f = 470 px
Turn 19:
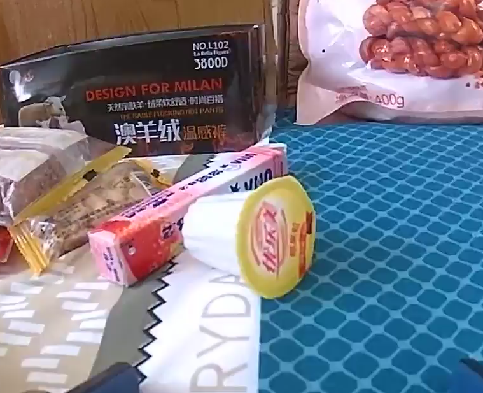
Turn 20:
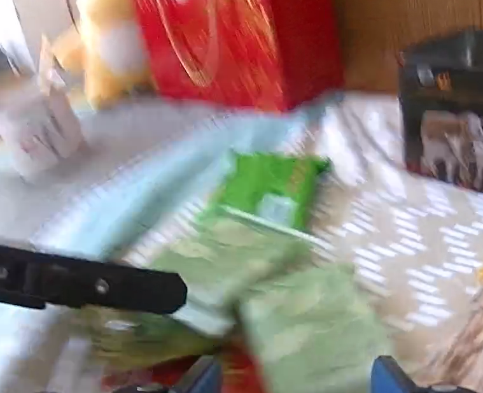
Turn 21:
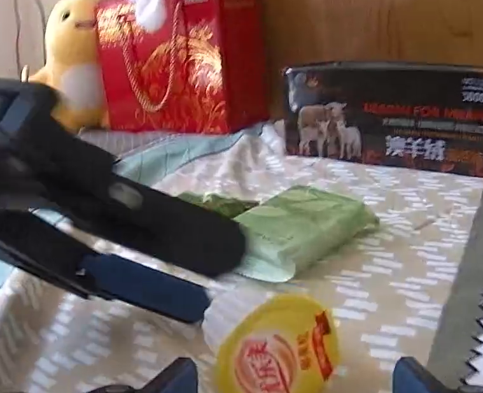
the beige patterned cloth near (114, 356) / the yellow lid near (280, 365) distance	0.086 meters
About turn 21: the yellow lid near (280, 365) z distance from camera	0.139 meters
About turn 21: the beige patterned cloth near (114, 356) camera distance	0.191 meters
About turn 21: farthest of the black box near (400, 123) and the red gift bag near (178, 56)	the red gift bag
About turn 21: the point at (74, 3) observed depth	0.620 meters
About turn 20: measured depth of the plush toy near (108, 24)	0.554 meters
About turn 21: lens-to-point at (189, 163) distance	0.439 meters
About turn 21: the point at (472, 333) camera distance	0.167 meters
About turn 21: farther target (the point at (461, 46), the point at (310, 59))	the point at (310, 59)
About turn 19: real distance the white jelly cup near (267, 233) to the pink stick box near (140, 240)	0.059 meters
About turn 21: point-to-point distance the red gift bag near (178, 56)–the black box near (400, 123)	0.306 meters
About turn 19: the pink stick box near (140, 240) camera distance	0.194 meters
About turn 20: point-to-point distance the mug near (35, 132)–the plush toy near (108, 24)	0.190 meters
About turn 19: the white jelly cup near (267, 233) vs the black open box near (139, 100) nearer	the white jelly cup
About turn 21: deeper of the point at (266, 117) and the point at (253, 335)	the point at (266, 117)
